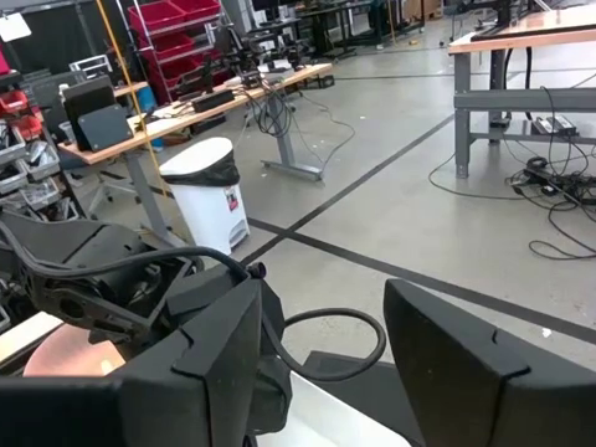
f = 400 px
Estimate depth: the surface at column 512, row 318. Around 1597 millimeters.
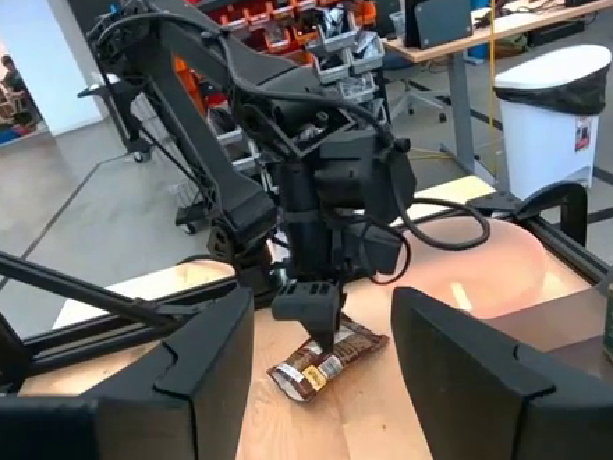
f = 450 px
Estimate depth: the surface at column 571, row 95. Around 1819 millimeters.
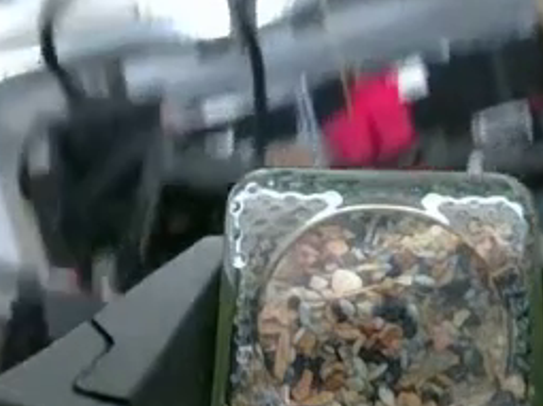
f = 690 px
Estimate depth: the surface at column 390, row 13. Around 4685 millimeters.
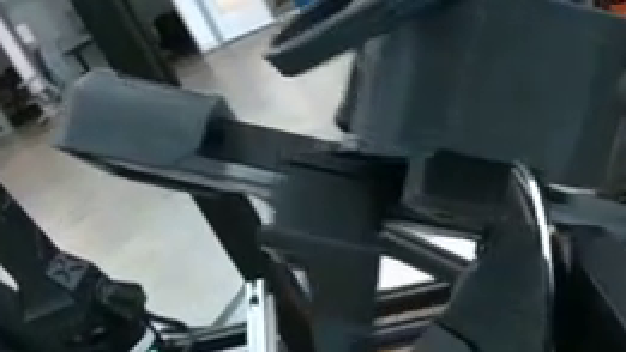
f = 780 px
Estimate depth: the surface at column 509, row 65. Around 132 millimeters.
